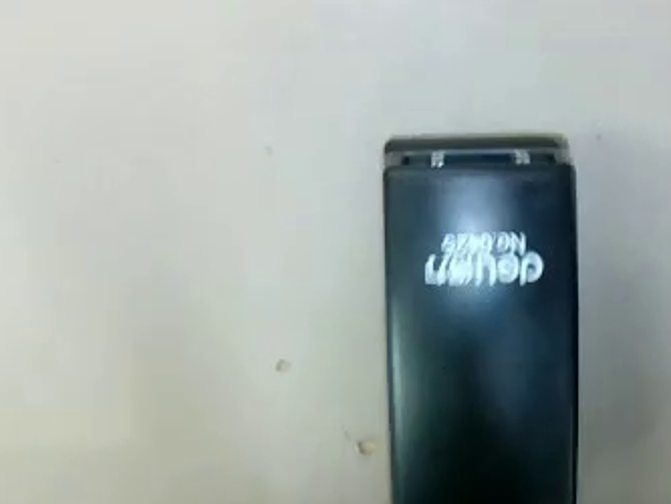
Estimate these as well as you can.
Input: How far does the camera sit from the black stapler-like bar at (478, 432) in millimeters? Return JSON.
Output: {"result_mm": 103}
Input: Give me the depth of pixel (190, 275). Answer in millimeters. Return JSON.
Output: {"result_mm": 162}
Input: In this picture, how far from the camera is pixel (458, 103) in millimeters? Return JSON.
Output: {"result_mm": 152}
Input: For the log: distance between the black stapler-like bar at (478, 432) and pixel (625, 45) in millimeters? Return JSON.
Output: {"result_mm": 93}
